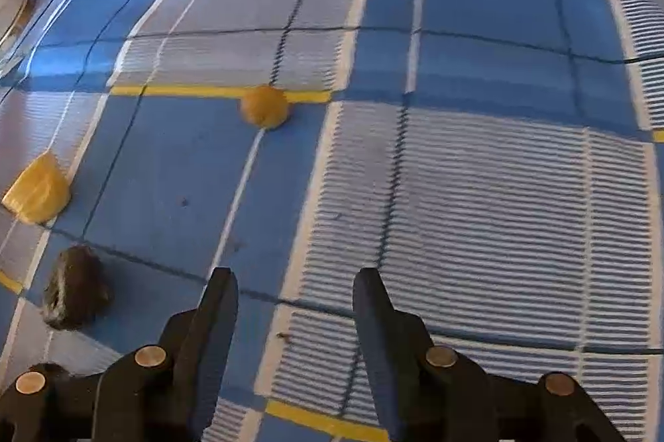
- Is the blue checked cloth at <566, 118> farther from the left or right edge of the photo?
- left
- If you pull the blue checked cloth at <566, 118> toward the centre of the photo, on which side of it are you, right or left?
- left
